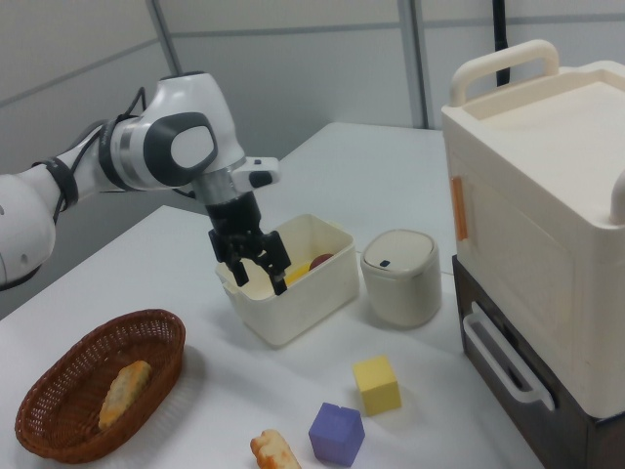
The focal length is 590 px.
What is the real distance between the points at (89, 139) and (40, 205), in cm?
20.7
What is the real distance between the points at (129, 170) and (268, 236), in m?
0.217
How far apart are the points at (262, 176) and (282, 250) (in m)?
0.114
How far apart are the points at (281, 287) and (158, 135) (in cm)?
30.1
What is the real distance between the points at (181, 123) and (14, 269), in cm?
27.0
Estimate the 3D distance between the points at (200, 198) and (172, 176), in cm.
11.2
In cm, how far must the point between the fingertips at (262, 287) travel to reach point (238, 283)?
4.6
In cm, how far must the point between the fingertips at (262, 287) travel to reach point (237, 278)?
4.7
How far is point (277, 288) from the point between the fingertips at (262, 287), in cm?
5.2
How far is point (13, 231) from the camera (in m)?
0.568
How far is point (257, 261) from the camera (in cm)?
88.3
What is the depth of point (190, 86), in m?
0.773
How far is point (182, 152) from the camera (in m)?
0.739
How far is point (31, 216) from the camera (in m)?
0.586
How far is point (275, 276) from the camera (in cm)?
88.8
